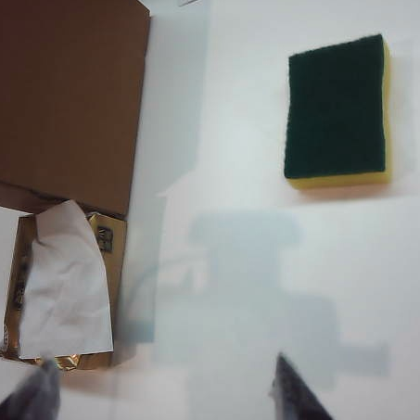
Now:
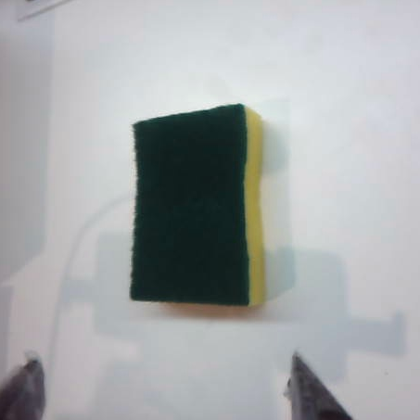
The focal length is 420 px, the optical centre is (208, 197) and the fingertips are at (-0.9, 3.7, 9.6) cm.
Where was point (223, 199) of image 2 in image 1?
[364, 101]
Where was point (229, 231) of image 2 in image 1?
[369, 122]
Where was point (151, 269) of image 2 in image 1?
[300, 157]
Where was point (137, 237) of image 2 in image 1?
[290, 135]
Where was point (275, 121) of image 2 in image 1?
[400, 56]
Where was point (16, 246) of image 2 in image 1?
[171, 166]
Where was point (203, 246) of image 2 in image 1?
[346, 135]
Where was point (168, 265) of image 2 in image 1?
[315, 151]
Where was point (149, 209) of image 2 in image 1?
[300, 116]
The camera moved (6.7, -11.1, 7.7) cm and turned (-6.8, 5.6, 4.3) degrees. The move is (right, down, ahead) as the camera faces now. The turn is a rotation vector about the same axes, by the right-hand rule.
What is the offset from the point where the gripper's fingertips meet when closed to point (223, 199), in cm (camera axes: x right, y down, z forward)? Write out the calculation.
Same point in image 1: (364, 101)
Lens distortion: small
Corrected for the turn = (364, 101) rotated by (6.8, -5.6, -4.3) degrees = (314, 41)
Disparity in y = 41 - 199 = -158 px
Pixels from centre = 41 - 197 = -156 px
Depth = (focal length * move down - pixels from centre * move ahead) / disparity = (420 * (-11.1) - (-156) * 7.7) / (-158) = (-4662 - (-1201.2)) / (-158) = -3460.8 / (-158) = 21.9 cm
Right of the camera = (x - centre x) * depth / focal length = (223 - 208) * 21.9 / 420 = 0.8 cm
Down from the camera = (y - centre y) * depth / focal length = (199 - 197) * 21.9 / 420 = 0.1 cm
Offset = (right, down, depth) - fingertips = (0.8, 0.1, 21.9) - (-0.9, 3.7, 9.6) = (1.7, -3.6, 12.3) cm
Between the fingers? no
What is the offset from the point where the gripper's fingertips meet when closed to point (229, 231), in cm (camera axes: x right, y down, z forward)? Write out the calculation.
Same point in image 1: (369, 122)
Lens distortion: small
Corrected for the turn = (369, 122) rotated by (6.8, -5.6, -4.3) degrees = (320, 62)
Disparity in y = 62 - 231 = -169 px
Pixels from centre = 62 - 197 = -135 px
Depth = (focal length * move down - pixels from centre * move ahead) / disparity = (420 * (-11.1) - (-135) * 7.7) / (-169) = (-4662 - (-1039.5)) / (-169) = -3622.5 / (-169) = 21.4 cm
Right of the camera = (x - centre x) * depth / focal length = (229 - 208) * 21.4 / 420 = 1.1 cm
Down from the camera = (y - centre y) * depth / focal length = (231 - 197) * 21.4 / 420 = 1.7 cm
Offset = (right, down, depth) - fingertips = (1.1, 1.7, 21.4) - (-0.9, 3.7, 9.6) = (2.0, -2.0, 11.8) cm
Between the fingers? no
